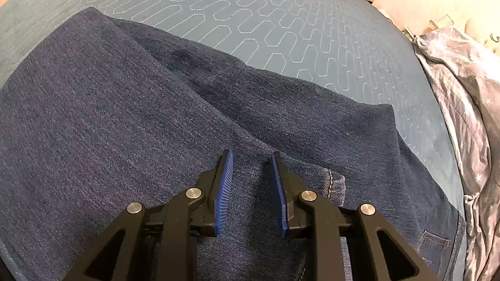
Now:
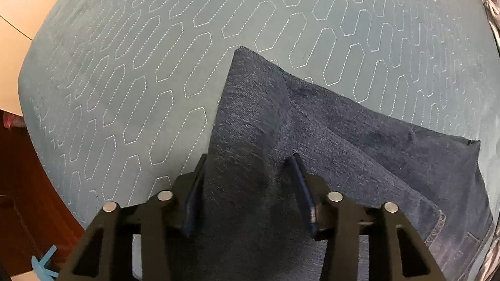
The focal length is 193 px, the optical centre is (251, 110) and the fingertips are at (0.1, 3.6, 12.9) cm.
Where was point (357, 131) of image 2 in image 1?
[161, 49]
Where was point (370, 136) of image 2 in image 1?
[175, 55]
